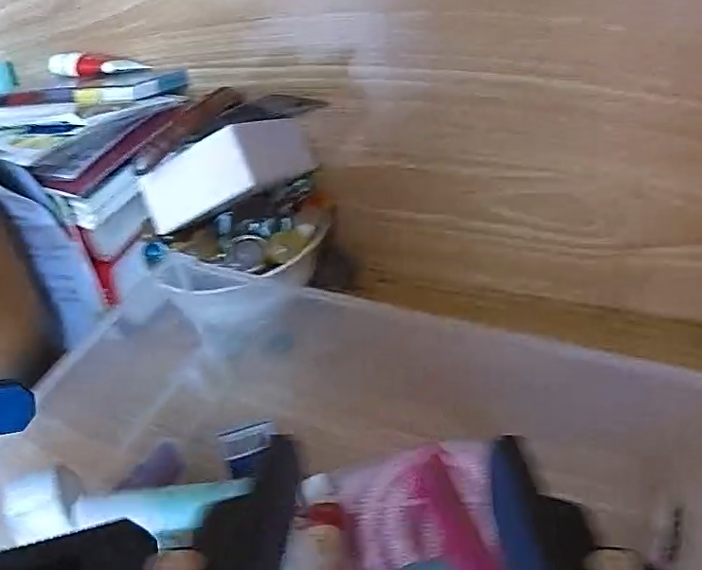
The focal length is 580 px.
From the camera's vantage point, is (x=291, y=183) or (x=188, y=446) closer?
(x=188, y=446)

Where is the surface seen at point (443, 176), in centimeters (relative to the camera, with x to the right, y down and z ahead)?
(5.1, -6.0, 31.7)

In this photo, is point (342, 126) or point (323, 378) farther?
point (342, 126)

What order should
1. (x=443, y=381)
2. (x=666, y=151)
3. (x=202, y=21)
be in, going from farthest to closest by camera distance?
(x=202, y=21)
(x=666, y=151)
(x=443, y=381)

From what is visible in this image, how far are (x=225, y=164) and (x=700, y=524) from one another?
263mm

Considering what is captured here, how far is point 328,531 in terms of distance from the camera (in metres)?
0.19

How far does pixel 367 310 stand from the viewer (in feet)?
0.75

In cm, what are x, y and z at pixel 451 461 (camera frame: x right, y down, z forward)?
(3.6, 6.5, 20.6)

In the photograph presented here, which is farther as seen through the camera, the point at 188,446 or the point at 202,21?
the point at 202,21

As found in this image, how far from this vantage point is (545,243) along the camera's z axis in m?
0.31

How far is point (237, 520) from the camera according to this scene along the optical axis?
0.09 meters

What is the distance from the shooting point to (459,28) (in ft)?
0.87

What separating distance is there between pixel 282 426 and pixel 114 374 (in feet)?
0.28

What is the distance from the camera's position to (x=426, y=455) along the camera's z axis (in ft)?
0.70

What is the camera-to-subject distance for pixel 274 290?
0.811ft

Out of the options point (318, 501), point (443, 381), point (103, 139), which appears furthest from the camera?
point (103, 139)

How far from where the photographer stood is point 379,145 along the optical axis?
32.2 cm

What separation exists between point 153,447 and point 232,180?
13.6 cm

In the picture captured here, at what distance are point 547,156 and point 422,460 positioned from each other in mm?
168

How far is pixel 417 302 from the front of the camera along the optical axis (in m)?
0.35

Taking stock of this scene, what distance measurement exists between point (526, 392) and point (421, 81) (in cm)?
16.7

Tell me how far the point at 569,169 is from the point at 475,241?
7.2 centimetres

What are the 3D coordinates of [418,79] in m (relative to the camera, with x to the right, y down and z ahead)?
(0.034, -0.107, 0.290)
